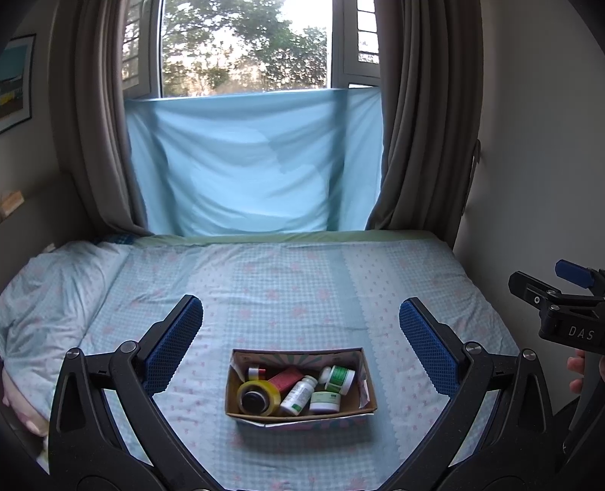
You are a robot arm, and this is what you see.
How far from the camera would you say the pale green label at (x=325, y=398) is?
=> approximately 0.437 m
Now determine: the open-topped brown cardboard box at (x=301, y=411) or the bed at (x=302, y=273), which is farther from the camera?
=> the bed
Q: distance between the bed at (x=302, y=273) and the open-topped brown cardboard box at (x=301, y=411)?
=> approximately 0.494 m
